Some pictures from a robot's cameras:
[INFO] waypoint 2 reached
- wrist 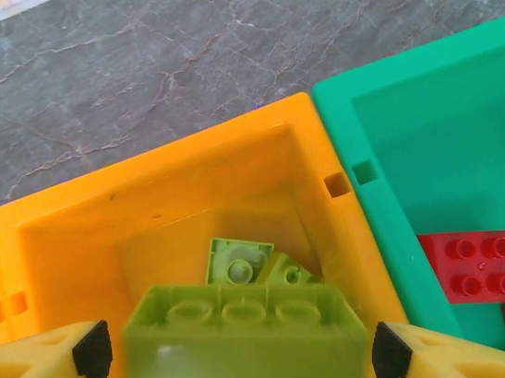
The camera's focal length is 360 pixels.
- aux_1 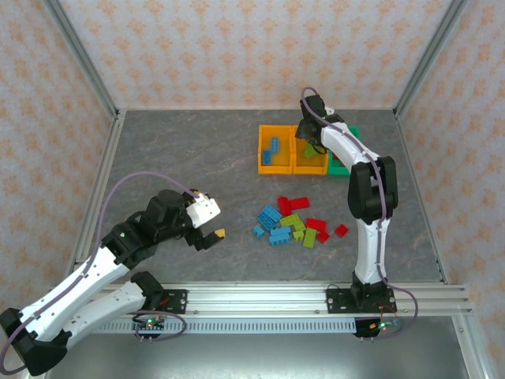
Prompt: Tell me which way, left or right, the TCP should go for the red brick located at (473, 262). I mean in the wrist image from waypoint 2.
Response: right

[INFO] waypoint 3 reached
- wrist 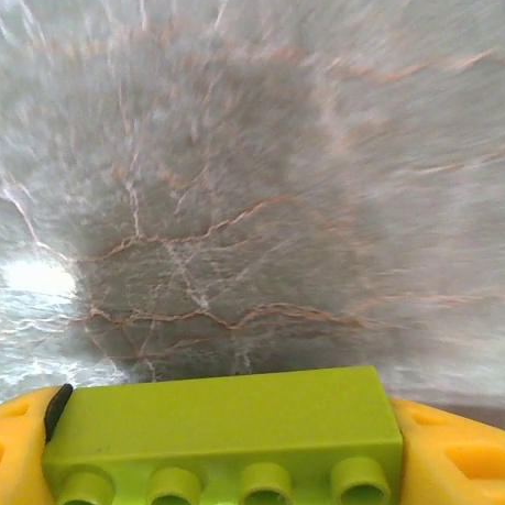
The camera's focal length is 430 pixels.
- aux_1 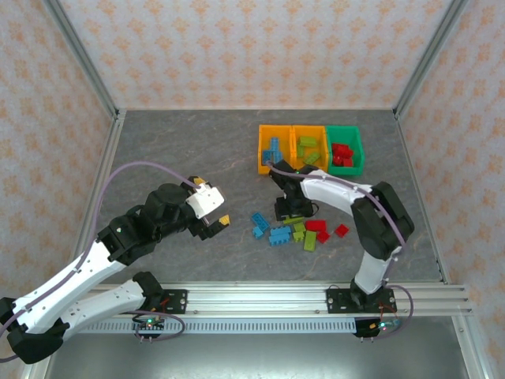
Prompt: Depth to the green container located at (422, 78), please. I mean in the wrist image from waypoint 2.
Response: ~124 mm

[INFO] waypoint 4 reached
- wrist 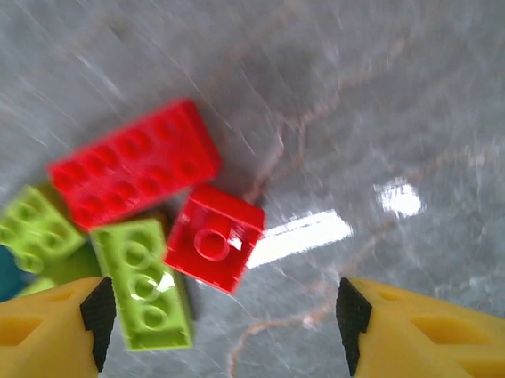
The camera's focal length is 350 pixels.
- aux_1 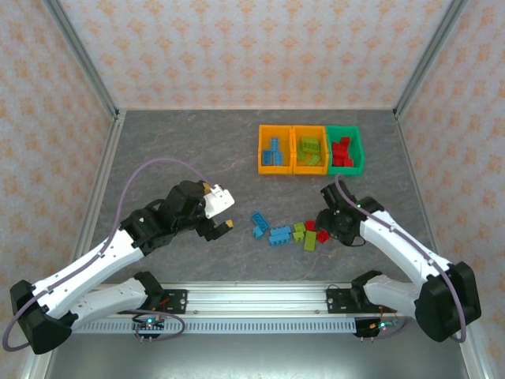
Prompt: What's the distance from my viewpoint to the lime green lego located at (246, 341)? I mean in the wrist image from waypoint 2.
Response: ~96 mm

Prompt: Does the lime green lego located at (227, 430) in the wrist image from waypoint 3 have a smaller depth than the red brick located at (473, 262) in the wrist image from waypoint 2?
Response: yes

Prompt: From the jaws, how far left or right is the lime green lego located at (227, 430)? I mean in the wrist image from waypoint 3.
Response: left 1 mm

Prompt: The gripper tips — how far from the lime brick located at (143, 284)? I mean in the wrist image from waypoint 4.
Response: ~77 mm

